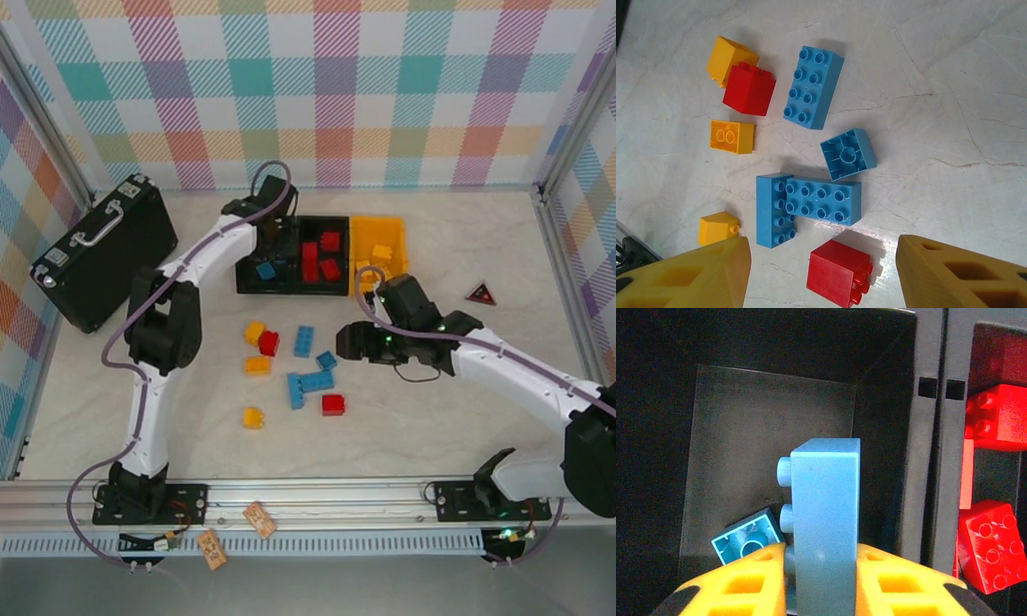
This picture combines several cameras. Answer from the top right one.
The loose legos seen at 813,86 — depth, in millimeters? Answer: 205
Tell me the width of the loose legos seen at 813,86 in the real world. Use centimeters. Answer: 3.6
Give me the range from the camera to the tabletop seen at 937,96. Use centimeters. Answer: 17.3
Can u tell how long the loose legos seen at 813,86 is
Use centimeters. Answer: 6.3
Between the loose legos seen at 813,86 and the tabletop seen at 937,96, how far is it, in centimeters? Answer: 9.3
